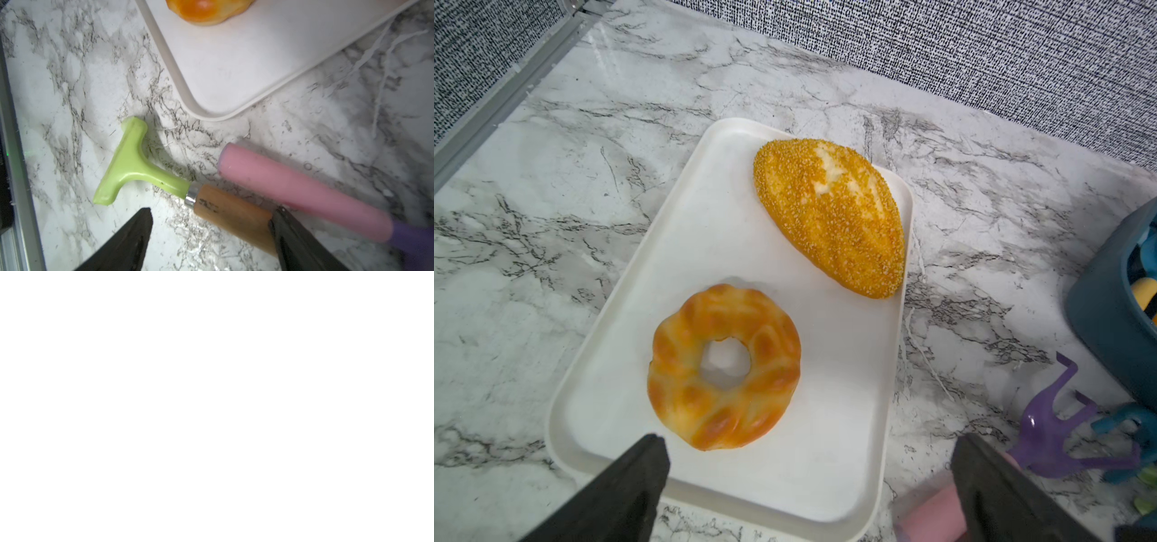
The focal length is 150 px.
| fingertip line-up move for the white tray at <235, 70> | right 0.020 m, then up 0.073 m |
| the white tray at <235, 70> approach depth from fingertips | 0.080 m |
